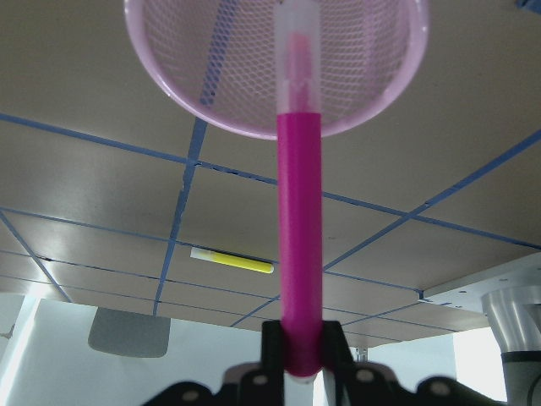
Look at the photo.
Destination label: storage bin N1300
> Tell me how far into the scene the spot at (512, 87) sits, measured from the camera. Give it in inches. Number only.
9.8
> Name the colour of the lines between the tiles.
Blue
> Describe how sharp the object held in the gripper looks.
Slightly blurred, especially near the gripper
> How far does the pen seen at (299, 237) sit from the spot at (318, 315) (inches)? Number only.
1.2
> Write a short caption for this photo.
A gripper holds a marker in front of a mesh basket on a tiled surface, with another marker lying nearby.
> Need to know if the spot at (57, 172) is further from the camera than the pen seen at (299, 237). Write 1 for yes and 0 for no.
1
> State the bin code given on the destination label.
N1300
